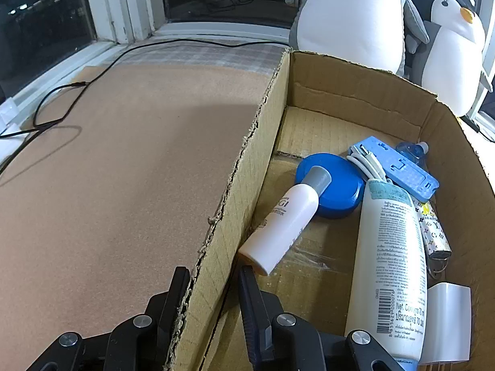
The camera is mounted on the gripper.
- What's the minimum gripper opening that fits around the small white bottle at 283,224? Reply in plain English.
- Side to side, the width of the small white bottle at 283,224 is about 20 mm.
- Give the depth of the blue round lid relative to the camera. Reply in plain English.
- The camera is separated from the blue round lid by 145 mm.
- Which is the closer of the two, the light-blue socket strip or the tall white lotion bottle at 390,264? Reply in plain English.
- Between the light-blue socket strip and the tall white lotion bottle at 390,264, the one that comes first in depth is the tall white lotion bottle.
